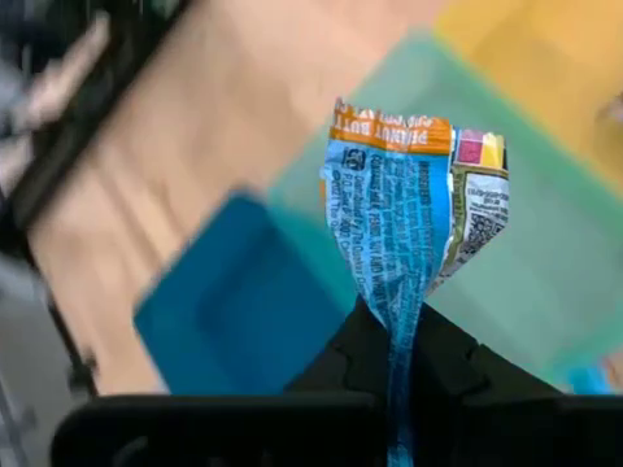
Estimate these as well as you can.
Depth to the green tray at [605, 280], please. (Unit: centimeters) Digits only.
28.3
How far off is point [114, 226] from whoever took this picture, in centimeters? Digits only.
56.8
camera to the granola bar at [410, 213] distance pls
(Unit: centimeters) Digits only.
8.1
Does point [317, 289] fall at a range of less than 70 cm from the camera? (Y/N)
Y.
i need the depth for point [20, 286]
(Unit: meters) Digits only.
0.614
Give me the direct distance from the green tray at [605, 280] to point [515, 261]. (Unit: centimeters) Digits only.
6.2
